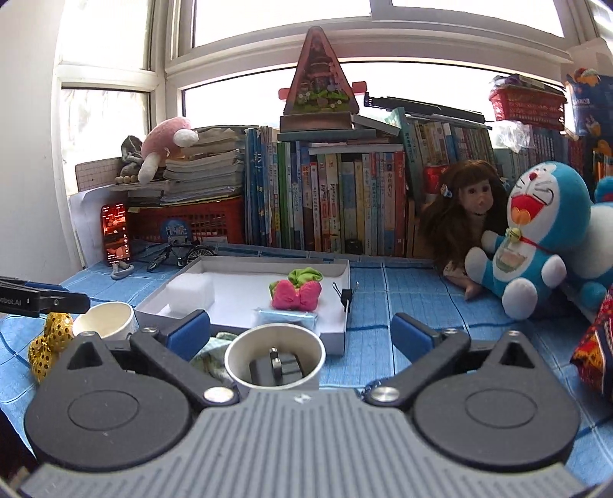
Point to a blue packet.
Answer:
(286, 316)

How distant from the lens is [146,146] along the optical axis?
628mm

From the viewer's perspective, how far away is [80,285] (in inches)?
19.69

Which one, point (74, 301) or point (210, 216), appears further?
point (210, 216)

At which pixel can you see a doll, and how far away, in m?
[465, 214], 0.465 m

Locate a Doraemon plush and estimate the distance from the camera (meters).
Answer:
[536,238], 0.306 meters

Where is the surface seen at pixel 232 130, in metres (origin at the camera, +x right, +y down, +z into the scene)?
(-0.166, -0.268, 0.620)

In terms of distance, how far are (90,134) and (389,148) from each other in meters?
0.78

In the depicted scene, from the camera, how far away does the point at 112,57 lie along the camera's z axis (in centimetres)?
58.2

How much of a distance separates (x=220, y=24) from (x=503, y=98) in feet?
2.99

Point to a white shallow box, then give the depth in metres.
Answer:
[340,336], 0.310 metres

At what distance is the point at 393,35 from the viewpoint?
1.962ft

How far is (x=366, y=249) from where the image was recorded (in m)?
0.66

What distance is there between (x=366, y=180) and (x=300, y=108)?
9.35 inches

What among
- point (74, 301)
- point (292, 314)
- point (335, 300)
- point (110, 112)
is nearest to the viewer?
point (74, 301)

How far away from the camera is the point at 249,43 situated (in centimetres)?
68.3

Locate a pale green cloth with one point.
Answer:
(212, 354)

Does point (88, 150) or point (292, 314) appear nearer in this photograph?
point (292, 314)

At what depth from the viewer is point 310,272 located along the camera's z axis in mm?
437

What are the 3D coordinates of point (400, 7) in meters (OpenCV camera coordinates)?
(0.268, -0.648, 0.546)

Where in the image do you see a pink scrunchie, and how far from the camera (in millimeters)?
[295,294], 386 millimeters

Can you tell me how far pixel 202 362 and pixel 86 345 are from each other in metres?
0.21

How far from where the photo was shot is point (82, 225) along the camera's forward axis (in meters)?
0.58
